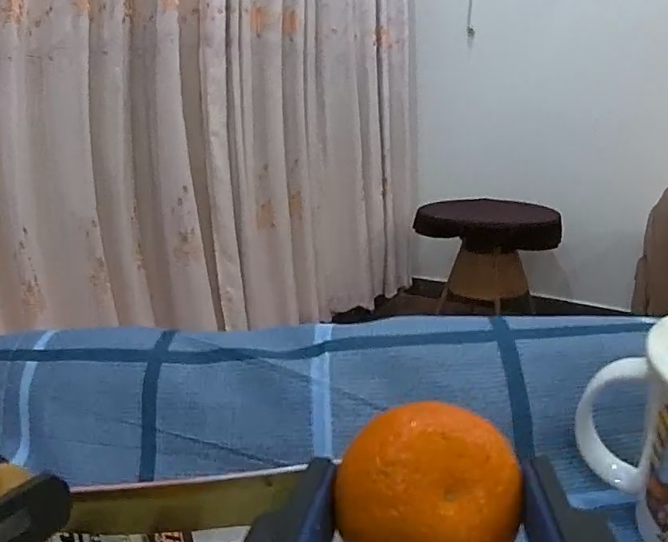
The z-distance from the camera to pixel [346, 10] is 188.9 centimetres.
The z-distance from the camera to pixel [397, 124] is 229.2 centimetres.
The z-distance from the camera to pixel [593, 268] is 215.7 centimetres.
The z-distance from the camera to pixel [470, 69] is 225.1 centimetres.
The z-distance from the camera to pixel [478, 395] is 23.9 centimetres.
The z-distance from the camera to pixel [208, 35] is 133.9 centimetres.
